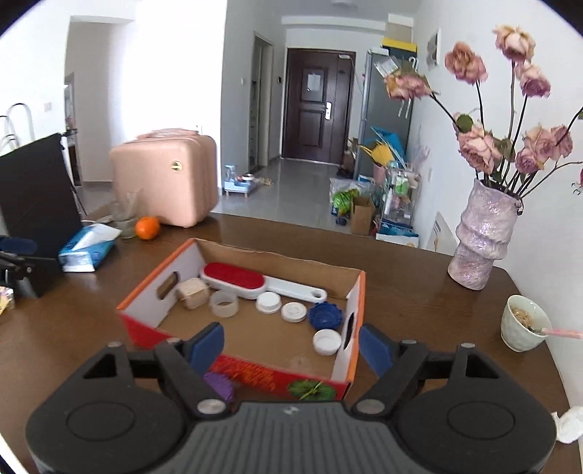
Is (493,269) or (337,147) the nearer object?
(493,269)

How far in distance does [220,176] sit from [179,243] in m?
2.50

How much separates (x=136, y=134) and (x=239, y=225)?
3166mm

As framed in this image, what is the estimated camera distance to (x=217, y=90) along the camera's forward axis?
232.4 centimetres

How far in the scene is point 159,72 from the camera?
226.8 cm

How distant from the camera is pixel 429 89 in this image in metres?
0.33

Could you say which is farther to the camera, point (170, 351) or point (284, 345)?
point (284, 345)

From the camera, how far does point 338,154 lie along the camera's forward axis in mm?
4528

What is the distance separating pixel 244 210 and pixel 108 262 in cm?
231.3

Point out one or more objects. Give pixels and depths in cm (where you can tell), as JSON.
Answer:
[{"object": "brush handle", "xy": [294, 290], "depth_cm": 47.4}, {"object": "cardboard box", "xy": [350, 292]}]

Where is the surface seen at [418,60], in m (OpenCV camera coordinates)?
(1.322, -2.123, 2.006)

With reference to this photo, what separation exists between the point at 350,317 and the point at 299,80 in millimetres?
4795

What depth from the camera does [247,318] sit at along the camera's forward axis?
1.436 ft

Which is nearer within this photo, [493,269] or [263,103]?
[493,269]

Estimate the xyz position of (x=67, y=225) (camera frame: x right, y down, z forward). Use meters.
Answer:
(-0.572, -0.097, 0.508)

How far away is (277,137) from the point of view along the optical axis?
4416 mm

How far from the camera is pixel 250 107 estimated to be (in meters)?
3.27

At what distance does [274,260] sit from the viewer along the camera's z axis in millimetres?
486
